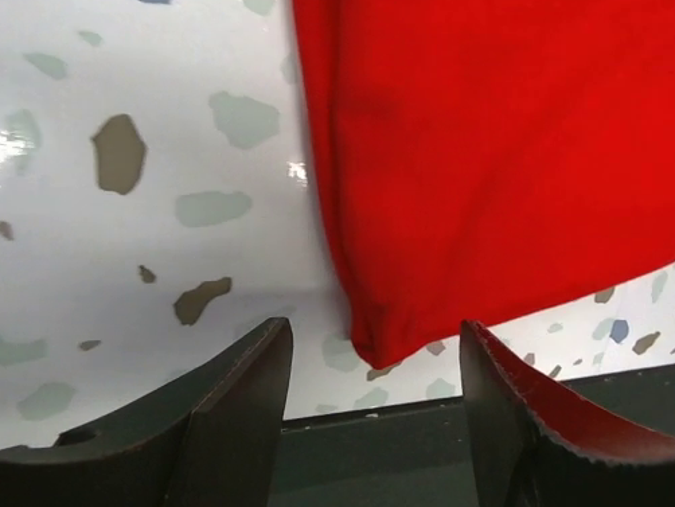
**Question:** Given the gripper's current pointing direction, how far ahead of the fingertips is the red cloth seen at (560,104), in cm? Number only.
**Answer:** 7.6

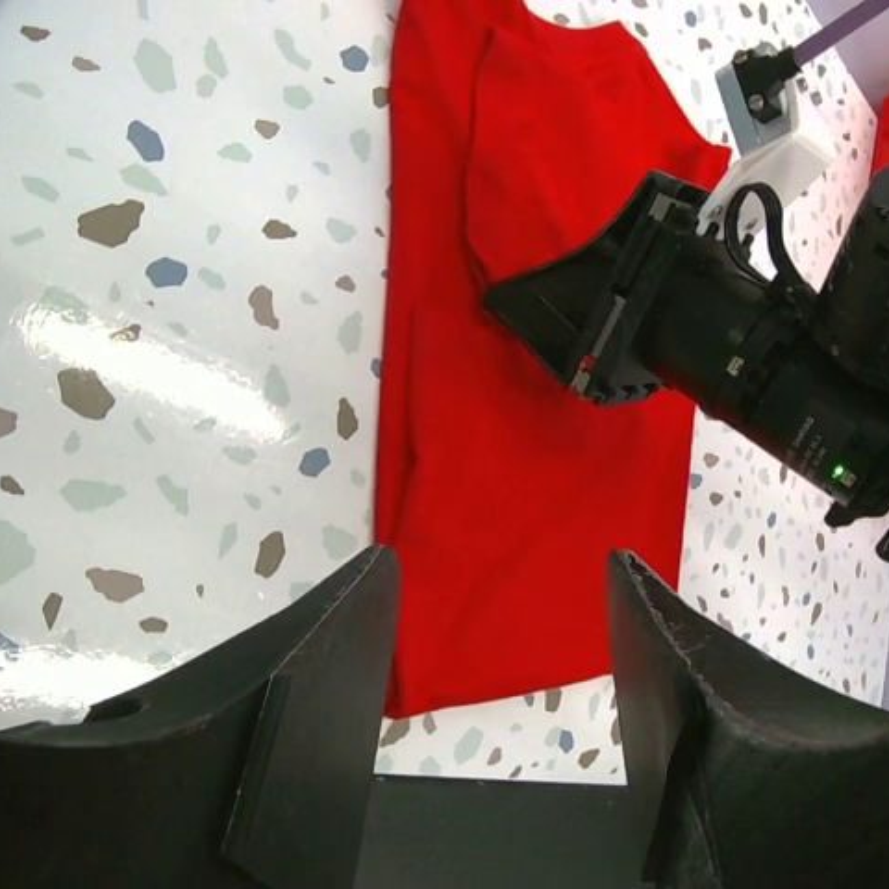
**Question:** Given the gripper's current pointing direction, how far ahead of the fingertips is the red cloth seen at (530,121), in cm? Number only.
**Answer:** 32.8

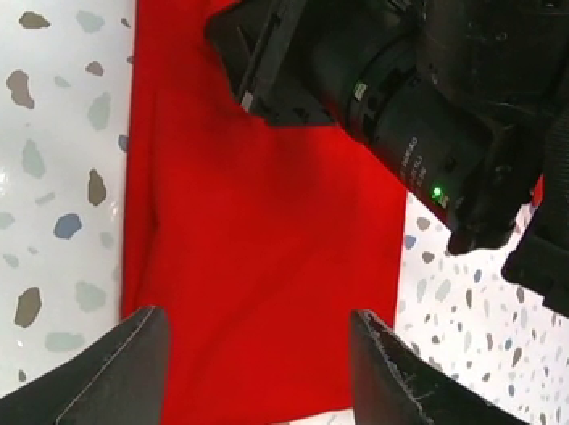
**Question:** Given the gripper's current pointing direction, how far ahead of the fingertips is the red cloth seen at (265,231), in cm? Number only.
**Answer:** 19.0

